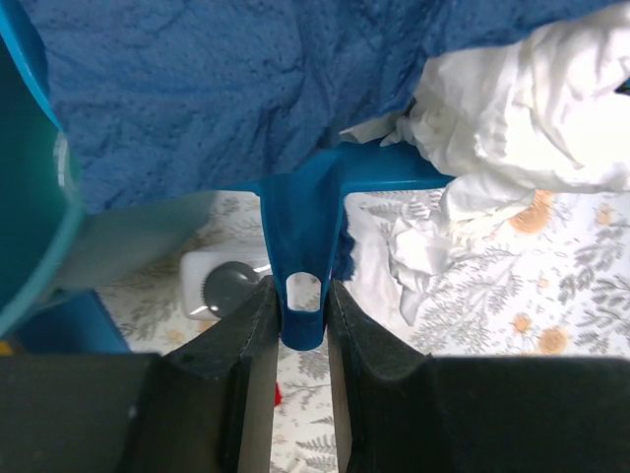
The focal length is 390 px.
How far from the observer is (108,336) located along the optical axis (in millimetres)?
416

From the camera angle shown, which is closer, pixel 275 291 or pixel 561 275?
pixel 275 291

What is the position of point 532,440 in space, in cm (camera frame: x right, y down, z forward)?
(1.7, 1.5, 2.9)

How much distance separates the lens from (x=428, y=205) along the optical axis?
0.400 metres

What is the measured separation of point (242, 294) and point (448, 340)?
26.8 cm

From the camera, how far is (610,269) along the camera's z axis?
1.305 feet

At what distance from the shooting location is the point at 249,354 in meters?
0.078

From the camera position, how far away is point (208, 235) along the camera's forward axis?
1.350ft

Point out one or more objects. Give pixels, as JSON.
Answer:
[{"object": "white wad", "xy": [512, 109]}, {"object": "blue dustpan", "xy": [306, 211]}, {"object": "dark blue paper wad", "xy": [227, 89]}]

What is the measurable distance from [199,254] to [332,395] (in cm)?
19.8

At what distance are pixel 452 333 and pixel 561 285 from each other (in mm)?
124

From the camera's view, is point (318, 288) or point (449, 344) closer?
point (318, 288)

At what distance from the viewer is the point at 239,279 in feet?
0.773

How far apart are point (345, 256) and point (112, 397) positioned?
0.349 metres

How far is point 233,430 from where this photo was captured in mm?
59

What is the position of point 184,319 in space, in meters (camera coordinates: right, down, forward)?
(-0.133, 0.087, 0.419)

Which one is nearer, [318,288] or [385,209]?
[318,288]

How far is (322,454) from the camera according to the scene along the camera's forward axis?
424 mm
